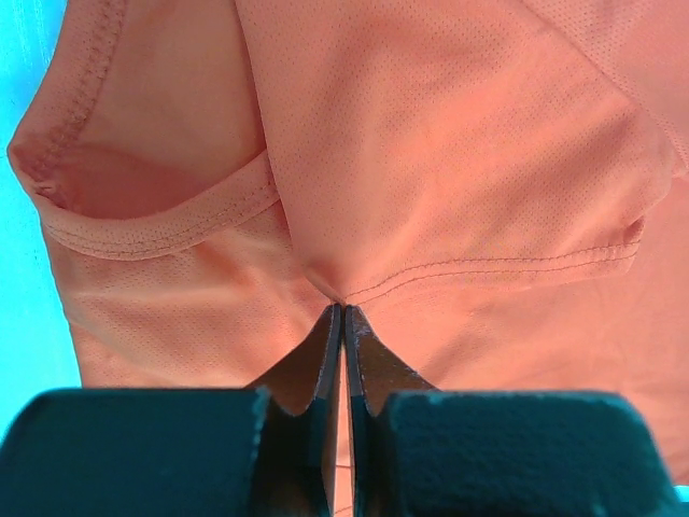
The nearer to the camera, of the surface at 309,292 and the surface at 510,50, is the surface at 510,50.
Between the surface at 84,54 and the surface at 362,254, the nearer to the camera turns out to be the surface at 84,54.
Of the two, the surface at 268,241 and the surface at 182,124, the one nearest the camera is the surface at 182,124.
The scene depth at the surface at 192,270 is 14 cm.
The distance separating the surface at 84,54 and the surface at 510,50 is roughly 12 cm.
Measured point to point, the surface at 309,292 and the surface at 362,254 are 3 cm apart.
